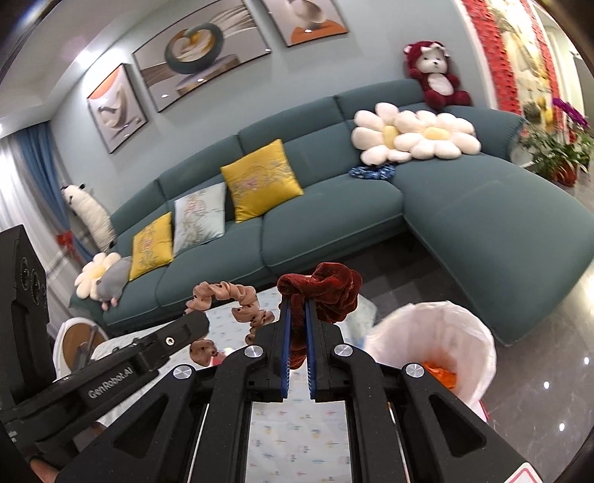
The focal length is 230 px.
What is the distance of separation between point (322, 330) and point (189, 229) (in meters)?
1.38

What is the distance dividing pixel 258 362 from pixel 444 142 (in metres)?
1.36

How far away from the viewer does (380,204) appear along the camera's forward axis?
37.89 inches

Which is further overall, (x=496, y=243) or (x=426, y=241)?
(x=426, y=241)

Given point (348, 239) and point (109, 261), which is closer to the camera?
point (348, 239)

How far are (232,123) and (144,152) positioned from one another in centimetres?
78.0

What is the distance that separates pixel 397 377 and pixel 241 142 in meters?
1.61

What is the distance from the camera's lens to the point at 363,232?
99.3 cm

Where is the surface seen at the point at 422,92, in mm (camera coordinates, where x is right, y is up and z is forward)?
(917, 1160, 1223)

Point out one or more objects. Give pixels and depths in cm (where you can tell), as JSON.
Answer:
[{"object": "dark red velvet scrunchie", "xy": [326, 289]}, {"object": "lined trash bin", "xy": [446, 341], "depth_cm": 40.4}]

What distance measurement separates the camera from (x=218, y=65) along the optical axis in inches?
45.88

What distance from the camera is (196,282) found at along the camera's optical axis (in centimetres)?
108.1

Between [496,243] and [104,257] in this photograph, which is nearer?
[496,243]

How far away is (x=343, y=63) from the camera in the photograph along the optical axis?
1.24m

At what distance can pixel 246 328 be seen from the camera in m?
0.59

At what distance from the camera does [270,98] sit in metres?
1.35

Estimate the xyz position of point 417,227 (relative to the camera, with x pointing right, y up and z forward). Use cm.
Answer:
(47.5, 9.0, 83.5)

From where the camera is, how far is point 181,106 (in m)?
1.31
